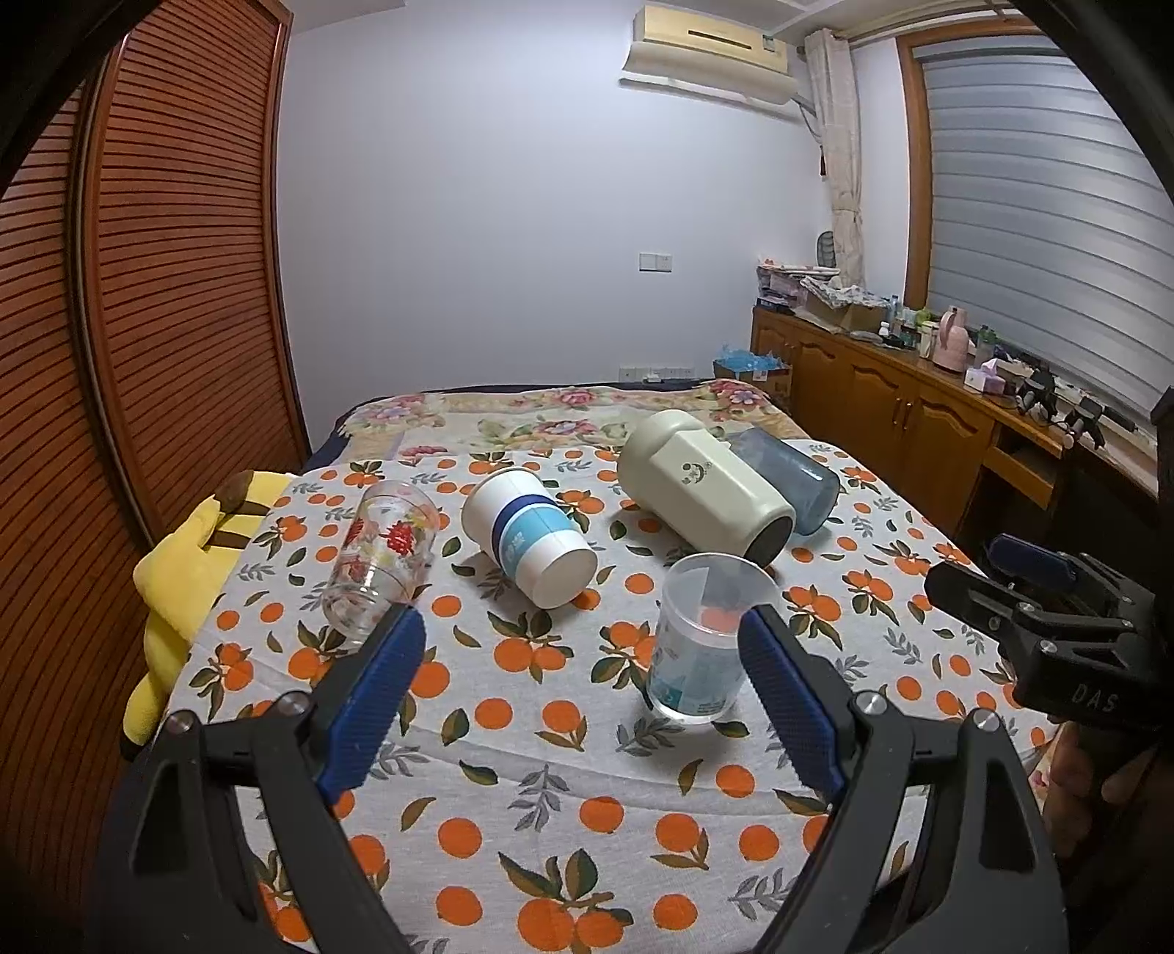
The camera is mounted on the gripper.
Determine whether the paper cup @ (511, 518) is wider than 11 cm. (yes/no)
no

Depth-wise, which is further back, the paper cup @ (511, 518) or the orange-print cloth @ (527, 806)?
The paper cup is further.

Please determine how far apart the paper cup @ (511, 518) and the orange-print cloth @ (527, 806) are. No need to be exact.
Estimated: 18 cm.

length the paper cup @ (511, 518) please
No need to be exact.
My estimate is 10 cm.

